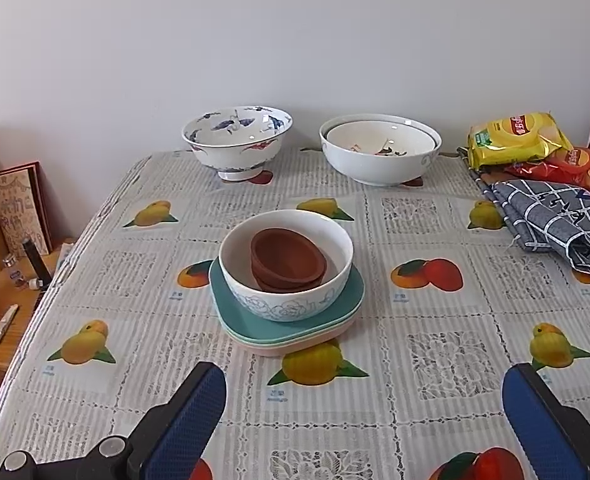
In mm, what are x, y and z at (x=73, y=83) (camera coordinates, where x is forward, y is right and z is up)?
(661, -477, 324)

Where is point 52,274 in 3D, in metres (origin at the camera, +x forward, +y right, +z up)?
(0.734, -0.548, -0.065)

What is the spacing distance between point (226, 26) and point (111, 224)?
15.34 inches

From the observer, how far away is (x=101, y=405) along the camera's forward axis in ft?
0.992

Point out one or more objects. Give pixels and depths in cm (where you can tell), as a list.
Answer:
- fruit-print table (327, 479): 24.7 cm
- blue-patterned bowl (237, 142)
- wide white bowl (380, 151)
- white floral bowl (302, 304): 31.6 cm
- folded checked cloth (583, 229)

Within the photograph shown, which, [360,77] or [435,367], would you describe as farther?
[360,77]

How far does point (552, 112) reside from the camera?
2.131ft

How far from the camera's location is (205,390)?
10.3 centimetres

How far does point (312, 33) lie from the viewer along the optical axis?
2.015ft

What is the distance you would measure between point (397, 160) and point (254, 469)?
429 millimetres

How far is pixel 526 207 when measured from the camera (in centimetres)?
44.2

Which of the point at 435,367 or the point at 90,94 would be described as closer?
the point at 435,367

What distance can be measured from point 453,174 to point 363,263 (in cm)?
30.1

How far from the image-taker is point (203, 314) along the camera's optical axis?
1.288 ft

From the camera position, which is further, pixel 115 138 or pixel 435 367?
pixel 115 138

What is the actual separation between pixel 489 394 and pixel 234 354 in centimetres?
23.8

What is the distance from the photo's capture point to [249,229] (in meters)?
0.386

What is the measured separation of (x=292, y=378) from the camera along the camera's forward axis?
12.77 inches
